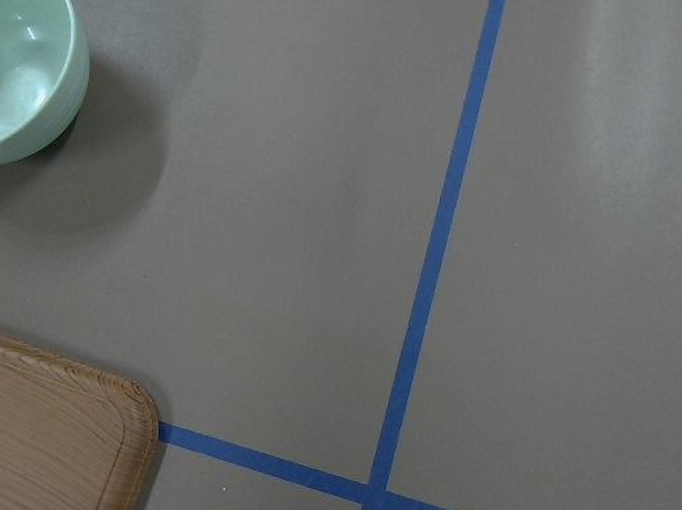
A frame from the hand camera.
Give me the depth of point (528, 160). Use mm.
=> 353
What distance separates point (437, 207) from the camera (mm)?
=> 353
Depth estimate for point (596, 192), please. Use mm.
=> 343
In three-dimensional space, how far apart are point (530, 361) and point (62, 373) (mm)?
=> 258
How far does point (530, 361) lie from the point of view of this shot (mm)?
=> 324
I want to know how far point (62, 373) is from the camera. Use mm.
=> 341
